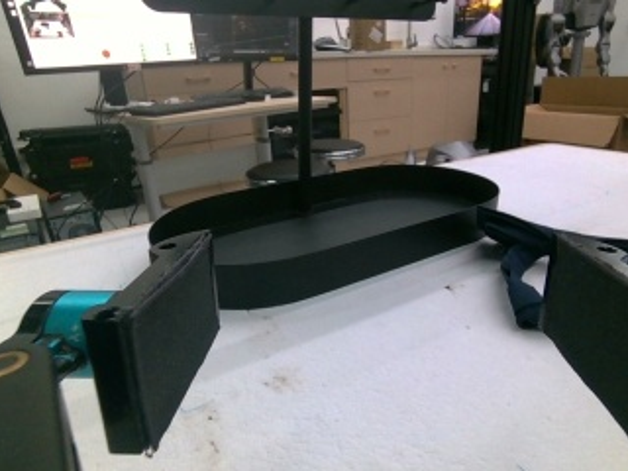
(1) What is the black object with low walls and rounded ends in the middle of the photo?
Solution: It is a shallow oval tray with a pole standing up from it.
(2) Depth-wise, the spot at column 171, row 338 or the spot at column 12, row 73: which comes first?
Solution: I'd say the spot at column 171, row 338.
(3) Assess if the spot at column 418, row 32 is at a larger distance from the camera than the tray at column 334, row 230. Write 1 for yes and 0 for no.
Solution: 1
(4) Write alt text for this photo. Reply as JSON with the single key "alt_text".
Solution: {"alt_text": "A black oval tray with an upright pole on a white table, seen between two dark gripper jaws, with desks and monitors in the background."}
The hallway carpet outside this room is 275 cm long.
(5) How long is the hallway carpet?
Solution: 275 cm
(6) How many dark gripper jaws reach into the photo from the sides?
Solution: There are two gripper jaws, one on each side.
